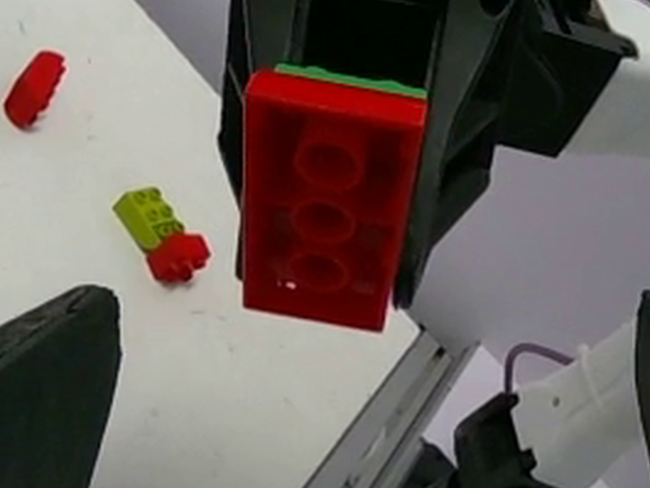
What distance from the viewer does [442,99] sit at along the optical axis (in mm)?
235

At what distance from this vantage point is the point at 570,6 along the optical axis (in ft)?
1.273

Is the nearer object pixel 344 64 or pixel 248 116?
pixel 248 116

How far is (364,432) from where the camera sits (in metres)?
0.769

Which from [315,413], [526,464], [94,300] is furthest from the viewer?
[315,413]

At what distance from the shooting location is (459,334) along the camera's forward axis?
96.9 cm

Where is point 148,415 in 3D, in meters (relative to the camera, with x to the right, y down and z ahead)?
(-0.111, 0.108, 0.628)

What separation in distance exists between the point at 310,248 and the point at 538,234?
745 mm

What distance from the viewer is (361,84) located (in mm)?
175

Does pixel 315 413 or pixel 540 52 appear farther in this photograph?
pixel 315 413

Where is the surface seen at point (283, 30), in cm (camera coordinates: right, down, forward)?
(-1.0, -5.4, 24.1)

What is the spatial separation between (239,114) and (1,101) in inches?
18.79

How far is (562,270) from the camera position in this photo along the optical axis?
2.991 ft

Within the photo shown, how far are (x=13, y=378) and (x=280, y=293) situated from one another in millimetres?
94

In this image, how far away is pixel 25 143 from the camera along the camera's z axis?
2.291 feet

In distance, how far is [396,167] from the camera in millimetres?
174

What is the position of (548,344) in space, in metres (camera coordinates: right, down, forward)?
(0.222, 0.099, 0.943)

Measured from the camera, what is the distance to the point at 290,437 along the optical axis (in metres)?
0.706

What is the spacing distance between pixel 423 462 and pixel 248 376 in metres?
0.169

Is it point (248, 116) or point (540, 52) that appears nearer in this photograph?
point (248, 116)

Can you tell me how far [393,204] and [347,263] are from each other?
0.020 metres

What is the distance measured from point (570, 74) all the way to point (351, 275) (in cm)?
21.0

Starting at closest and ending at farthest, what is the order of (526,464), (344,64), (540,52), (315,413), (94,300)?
(94,300), (344,64), (540,52), (526,464), (315,413)
